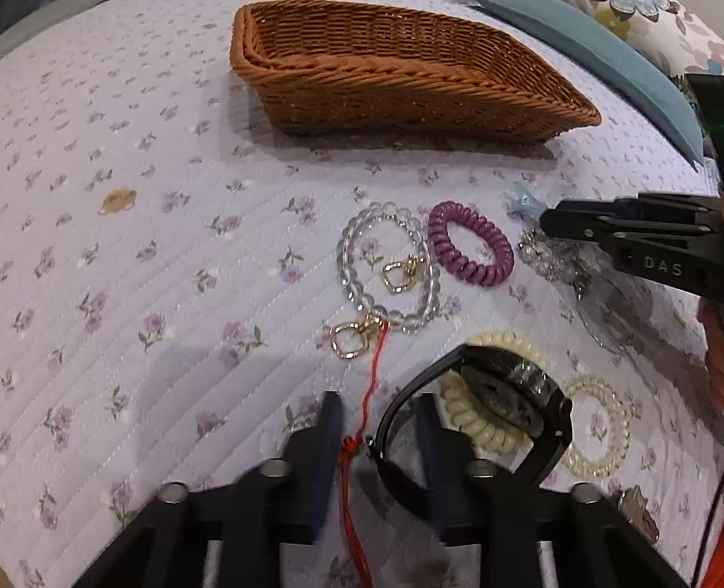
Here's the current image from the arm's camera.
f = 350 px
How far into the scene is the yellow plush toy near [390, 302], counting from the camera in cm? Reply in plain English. This image doesn't seem to have a yellow plush toy in it.
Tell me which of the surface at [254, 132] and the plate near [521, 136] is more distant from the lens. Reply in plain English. I don't see the plate anywhere in the frame.
Give a pixel on an empty brown wicker basket, and its distance along the optical axis in cm. [390, 70], 16.1cm
